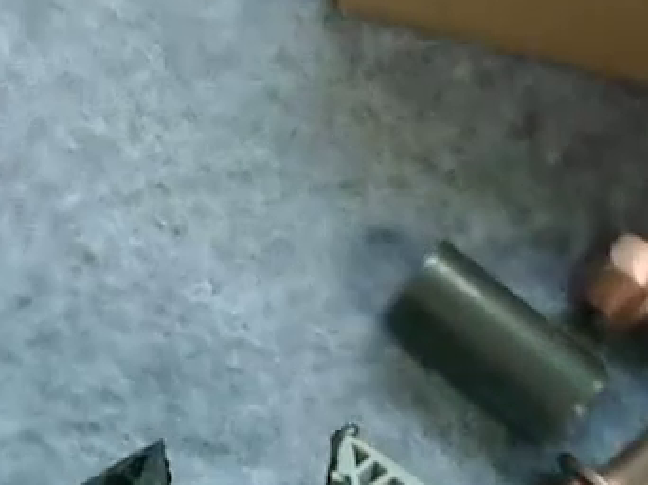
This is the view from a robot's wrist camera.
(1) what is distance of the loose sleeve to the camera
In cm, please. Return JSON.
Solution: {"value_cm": 13.6}
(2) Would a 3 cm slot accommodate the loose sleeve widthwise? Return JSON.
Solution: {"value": true}
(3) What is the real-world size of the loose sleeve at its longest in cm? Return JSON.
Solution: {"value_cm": 3.3}
